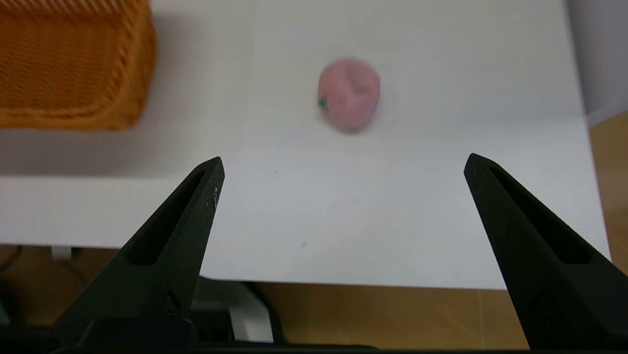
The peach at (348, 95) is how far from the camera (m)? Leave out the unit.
0.276
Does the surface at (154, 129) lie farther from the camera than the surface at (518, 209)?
yes
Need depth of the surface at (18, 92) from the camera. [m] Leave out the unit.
0.317
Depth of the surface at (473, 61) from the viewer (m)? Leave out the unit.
0.340
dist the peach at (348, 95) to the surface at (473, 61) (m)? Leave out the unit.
0.164
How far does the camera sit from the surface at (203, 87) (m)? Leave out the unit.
0.324
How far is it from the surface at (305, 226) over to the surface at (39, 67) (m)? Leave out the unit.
0.320
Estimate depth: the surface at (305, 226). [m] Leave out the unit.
0.290
